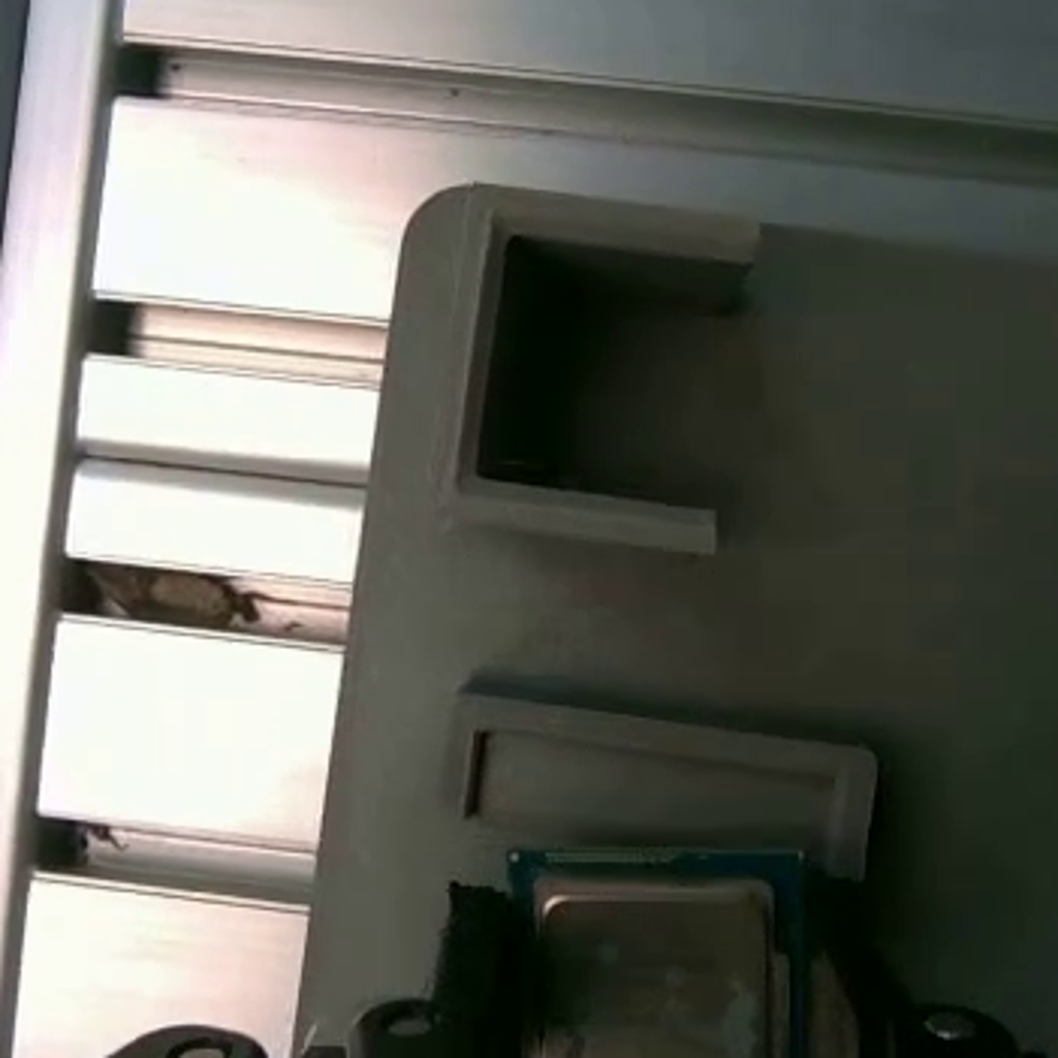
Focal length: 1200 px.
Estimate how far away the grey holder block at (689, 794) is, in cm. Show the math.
Real size ≈ 5.6 cm
Opposite edges: (455, 761), (869, 821)
Size in pixels = √((869 − 455)² + (821 − 761)²) = 418 px
Distance from the camera = focal length × real size / size in pixels = 1200 × 5.6 / 418 = 16.1 cm
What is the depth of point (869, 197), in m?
0.18
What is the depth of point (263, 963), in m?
0.18
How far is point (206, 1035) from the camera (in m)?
0.11
